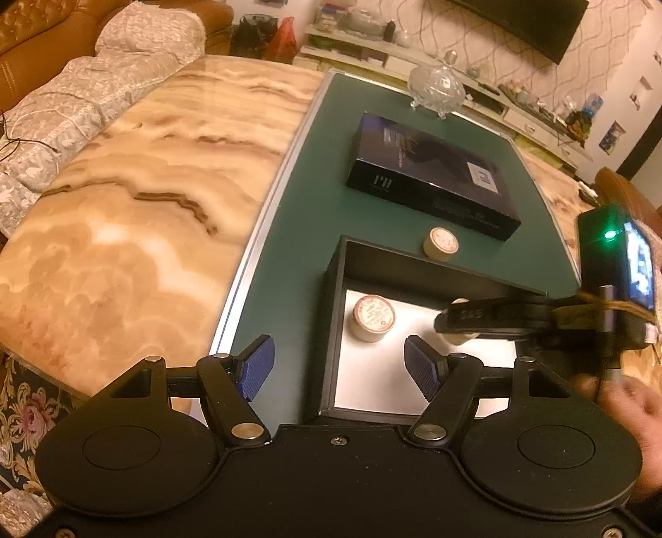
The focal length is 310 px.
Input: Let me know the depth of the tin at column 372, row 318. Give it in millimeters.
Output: about 281 millimeters
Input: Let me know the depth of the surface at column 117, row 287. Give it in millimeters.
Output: about 262 millimeters
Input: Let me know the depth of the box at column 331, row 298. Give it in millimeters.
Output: about 251 millimeters
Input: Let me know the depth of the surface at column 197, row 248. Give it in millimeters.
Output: about 318 millimeters
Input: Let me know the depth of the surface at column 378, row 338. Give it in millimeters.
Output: about 283 millimeters
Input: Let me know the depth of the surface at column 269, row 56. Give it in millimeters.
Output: about 1672 millimeters
